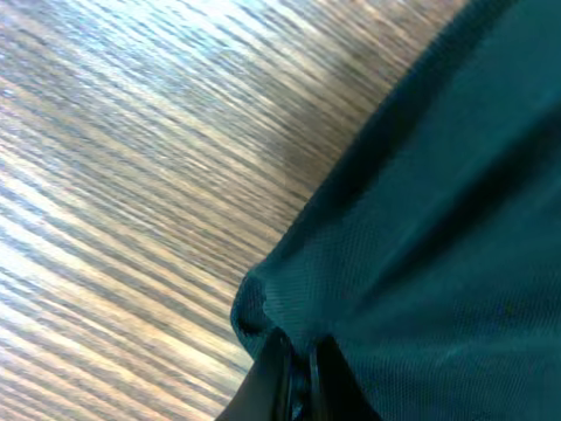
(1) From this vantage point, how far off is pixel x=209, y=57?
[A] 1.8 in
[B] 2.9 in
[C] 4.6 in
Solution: B
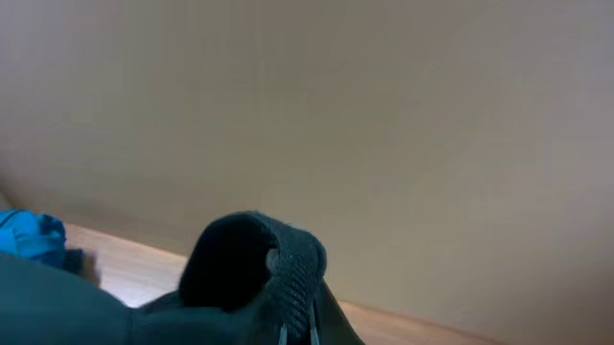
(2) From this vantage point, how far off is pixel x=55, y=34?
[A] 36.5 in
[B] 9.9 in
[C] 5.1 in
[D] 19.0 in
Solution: D
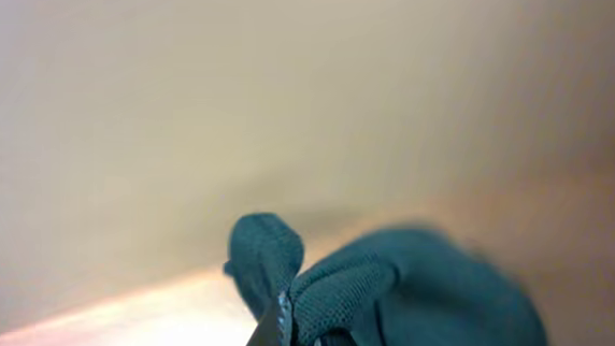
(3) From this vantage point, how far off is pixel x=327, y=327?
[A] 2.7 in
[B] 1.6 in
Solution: A
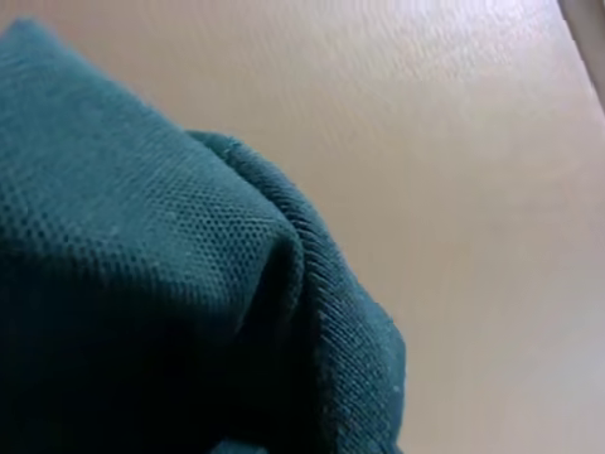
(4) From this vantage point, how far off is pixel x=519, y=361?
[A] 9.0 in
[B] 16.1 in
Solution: B
